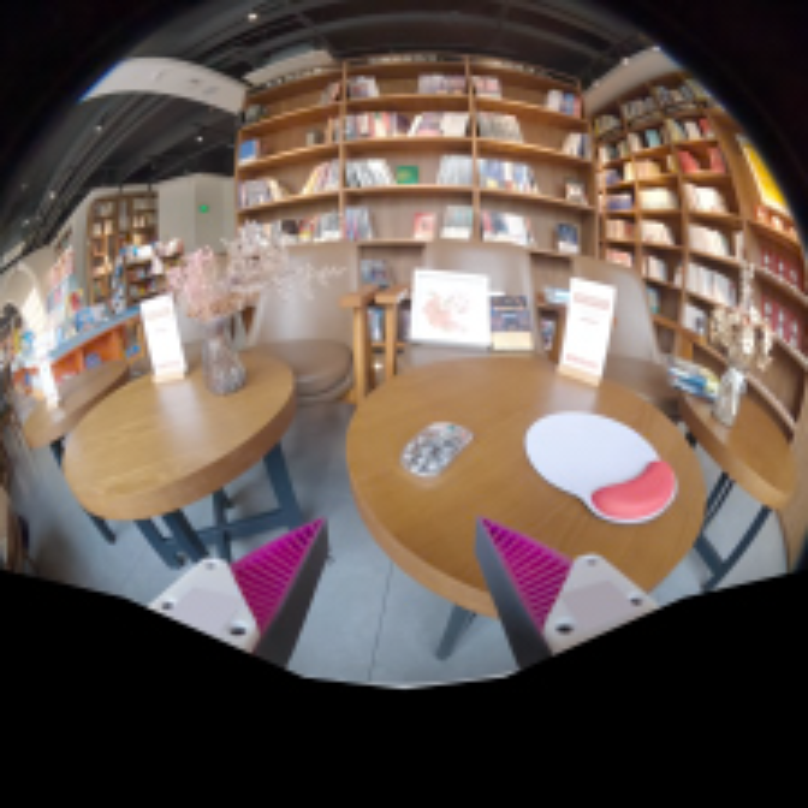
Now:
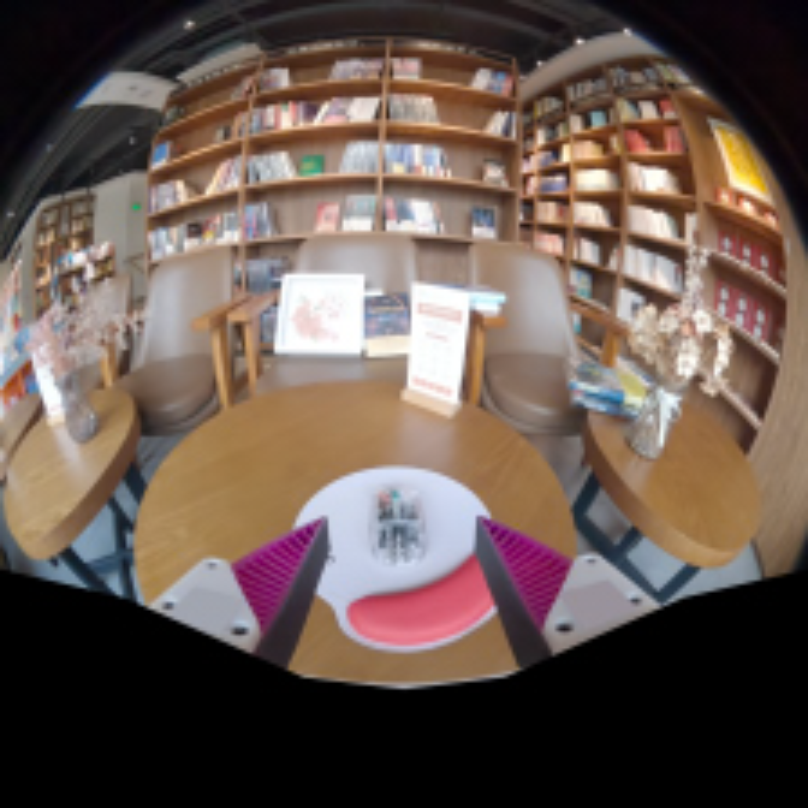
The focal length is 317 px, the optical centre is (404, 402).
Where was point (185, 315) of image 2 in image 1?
[307, 300]
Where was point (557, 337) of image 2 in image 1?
[642, 343]
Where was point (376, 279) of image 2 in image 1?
[497, 281]
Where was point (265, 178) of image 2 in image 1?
[365, 183]
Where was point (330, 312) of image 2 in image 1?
[458, 307]
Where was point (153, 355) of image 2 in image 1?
[266, 336]
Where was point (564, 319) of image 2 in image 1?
[648, 327]
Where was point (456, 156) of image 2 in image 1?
[540, 174]
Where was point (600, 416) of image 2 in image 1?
[691, 397]
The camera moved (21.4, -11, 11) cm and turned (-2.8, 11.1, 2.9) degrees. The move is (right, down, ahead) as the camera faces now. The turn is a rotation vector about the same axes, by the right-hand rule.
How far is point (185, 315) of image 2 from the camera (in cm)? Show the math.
Same point in image 1: (307, 300)
Lens distortion: too large to triangulate
Depth by eye ≈ 99.7 cm
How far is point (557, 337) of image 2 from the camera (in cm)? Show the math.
Same point in image 1: (642, 343)
Lens distortion: too large to triangulate
Depth by eye ≈ 118.1 cm
